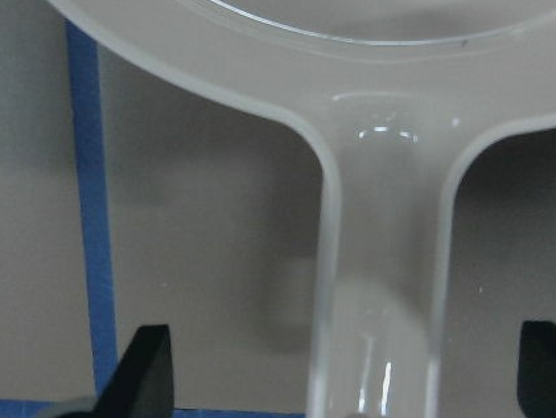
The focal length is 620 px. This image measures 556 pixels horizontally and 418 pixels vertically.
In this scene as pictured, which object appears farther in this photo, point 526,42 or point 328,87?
point 526,42

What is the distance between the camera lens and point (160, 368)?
0.136 m

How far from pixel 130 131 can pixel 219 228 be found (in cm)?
4.6

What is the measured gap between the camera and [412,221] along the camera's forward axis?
14.9 cm

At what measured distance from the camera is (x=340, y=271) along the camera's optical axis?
0.482ft

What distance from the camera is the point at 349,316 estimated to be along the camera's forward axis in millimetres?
142

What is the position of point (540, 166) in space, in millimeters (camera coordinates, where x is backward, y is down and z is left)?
(-209, -15, -91)

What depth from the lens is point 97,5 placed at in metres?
0.146

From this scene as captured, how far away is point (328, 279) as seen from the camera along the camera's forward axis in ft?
0.493

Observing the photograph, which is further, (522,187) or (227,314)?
(227,314)

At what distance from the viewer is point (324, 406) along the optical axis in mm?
154

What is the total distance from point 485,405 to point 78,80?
196mm

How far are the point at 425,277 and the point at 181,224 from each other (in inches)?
4.25

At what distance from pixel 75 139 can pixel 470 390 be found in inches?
6.96

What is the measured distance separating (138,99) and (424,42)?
9.6 cm

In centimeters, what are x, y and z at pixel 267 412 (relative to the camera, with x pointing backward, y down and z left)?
(-25.3, 8.2, 0.4)

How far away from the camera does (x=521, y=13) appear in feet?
0.617

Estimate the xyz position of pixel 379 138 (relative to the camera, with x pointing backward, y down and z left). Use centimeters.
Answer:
(-15.0, -1.7, -2.5)

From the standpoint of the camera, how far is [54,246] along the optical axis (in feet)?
0.756

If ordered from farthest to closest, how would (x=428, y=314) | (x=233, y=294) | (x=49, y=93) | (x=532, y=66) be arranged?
(x=233, y=294), (x=49, y=93), (x=532, y=66), (x=428, y=314)

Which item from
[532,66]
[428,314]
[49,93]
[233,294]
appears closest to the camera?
[428,314]

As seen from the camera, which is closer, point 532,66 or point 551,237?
point 532,66

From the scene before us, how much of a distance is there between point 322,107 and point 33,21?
0.362 feet
